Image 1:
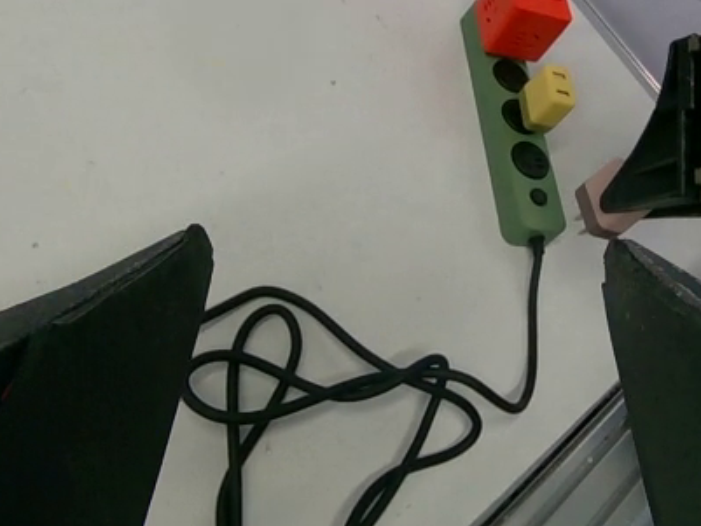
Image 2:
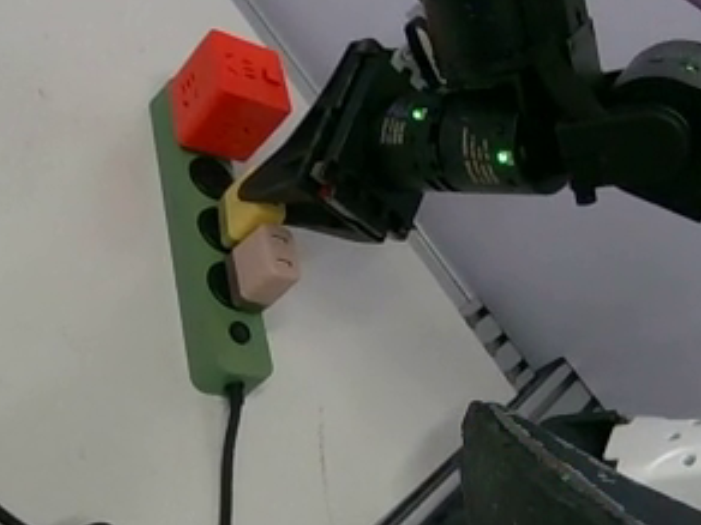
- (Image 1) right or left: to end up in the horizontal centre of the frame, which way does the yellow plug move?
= left
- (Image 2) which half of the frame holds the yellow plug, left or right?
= left
